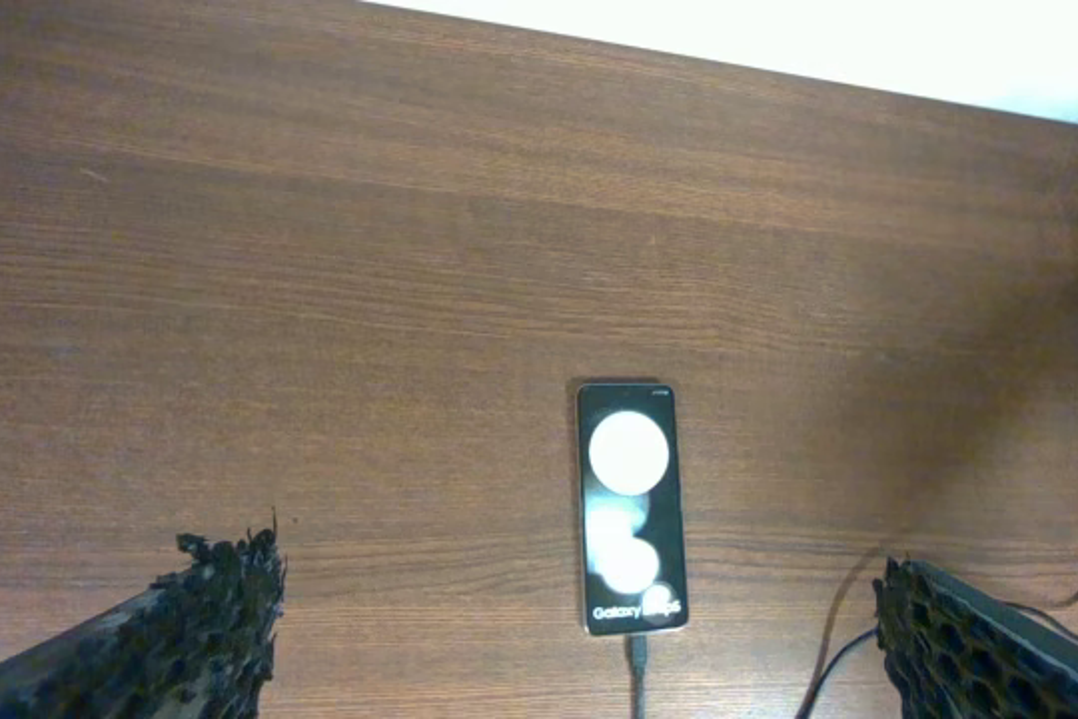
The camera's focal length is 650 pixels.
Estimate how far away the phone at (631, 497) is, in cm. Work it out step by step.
Real span ≈ 16.5 cm
Opposite edges: (628, 384), (636, 632)
Apparent span = sqrt((636 - 628)^2 + (632 - 384)^2) = 248 px
Distance = focal length * real span / apparent span = 650 * 16.5 / 248 = 43.2 cm
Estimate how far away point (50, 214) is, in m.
0.40
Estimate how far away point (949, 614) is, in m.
0.08
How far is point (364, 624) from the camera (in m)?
0.39
